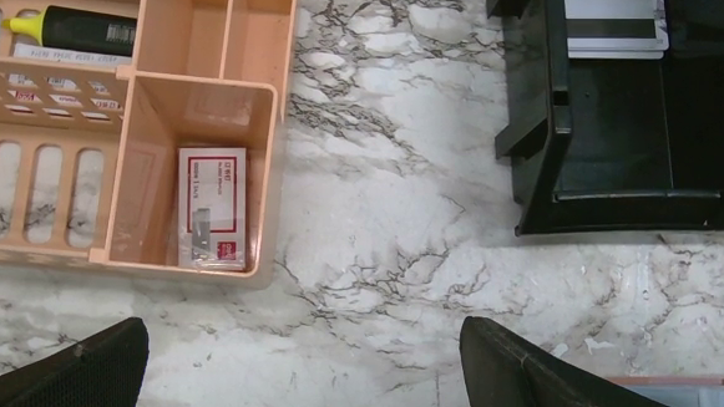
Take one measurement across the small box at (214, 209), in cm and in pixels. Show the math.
Physical size ≈ 3.7 cm
Edges: (177, 209), (246, 209)
Size in the image = 246 − 177 = 69 px
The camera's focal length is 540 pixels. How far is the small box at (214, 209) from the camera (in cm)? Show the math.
Distance = focal length × physical size / size in the image = 540 × 3.7 / 69 = 29.0 cm
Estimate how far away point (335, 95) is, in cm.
32.4
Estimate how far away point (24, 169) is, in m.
0.308
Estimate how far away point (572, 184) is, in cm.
32.3
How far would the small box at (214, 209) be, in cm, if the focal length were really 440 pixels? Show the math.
Distance = focal length × physical size / size in the image = 440 × 3.7 / 69 = 23.6 cm
